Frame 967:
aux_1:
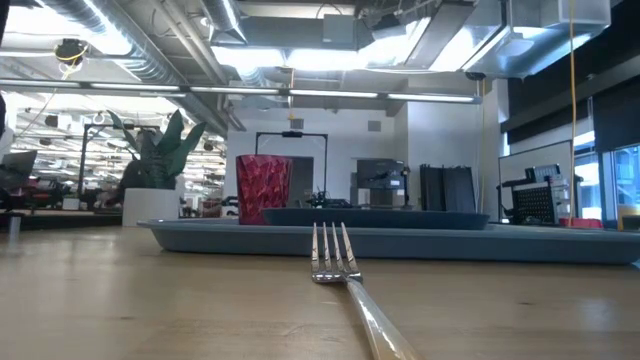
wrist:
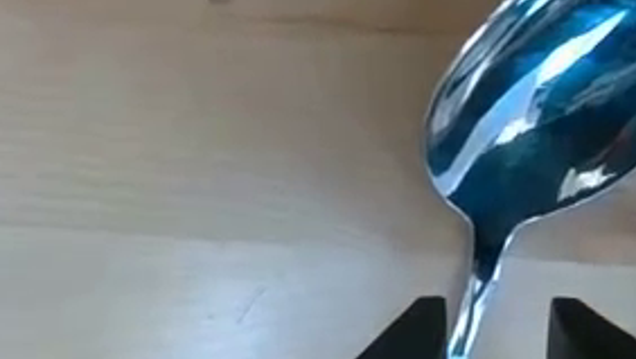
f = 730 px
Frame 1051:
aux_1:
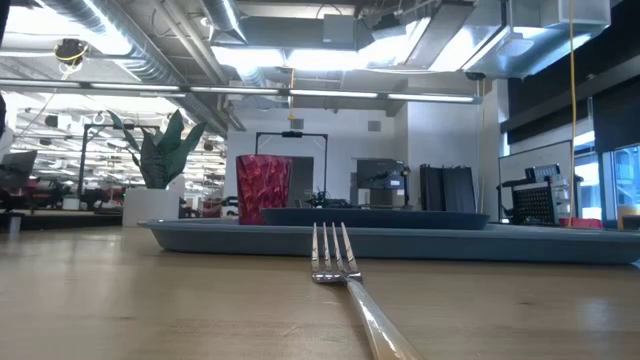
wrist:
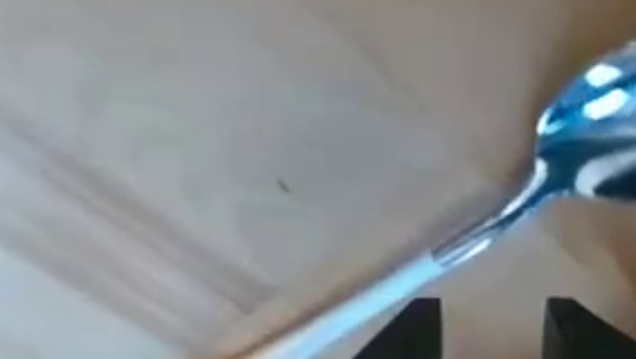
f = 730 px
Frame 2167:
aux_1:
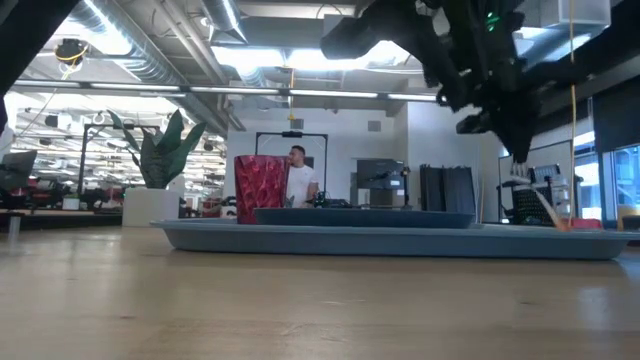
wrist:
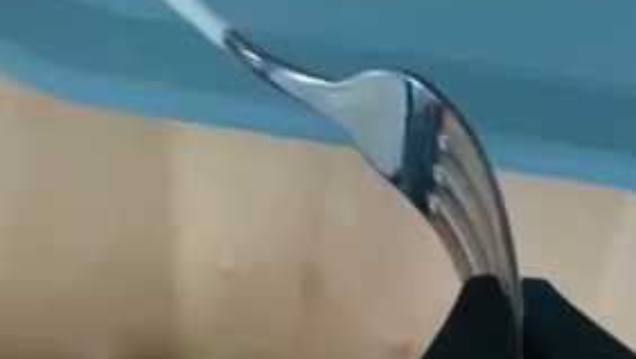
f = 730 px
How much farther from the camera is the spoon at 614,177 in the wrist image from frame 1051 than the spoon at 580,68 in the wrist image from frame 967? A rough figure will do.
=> 3 cm
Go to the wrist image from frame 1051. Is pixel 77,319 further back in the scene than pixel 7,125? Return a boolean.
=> True
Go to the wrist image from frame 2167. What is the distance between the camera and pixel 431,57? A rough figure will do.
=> 20 cm
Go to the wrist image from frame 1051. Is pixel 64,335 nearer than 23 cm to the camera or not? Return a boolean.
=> True
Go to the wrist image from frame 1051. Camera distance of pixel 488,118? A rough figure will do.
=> 12 cm
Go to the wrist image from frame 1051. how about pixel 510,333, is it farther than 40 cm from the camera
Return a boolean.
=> False
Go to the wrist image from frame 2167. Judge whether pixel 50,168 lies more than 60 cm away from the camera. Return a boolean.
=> False
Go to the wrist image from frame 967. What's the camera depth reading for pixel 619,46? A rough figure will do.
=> 8 cm
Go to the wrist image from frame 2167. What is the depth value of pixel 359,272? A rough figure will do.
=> 24 cm
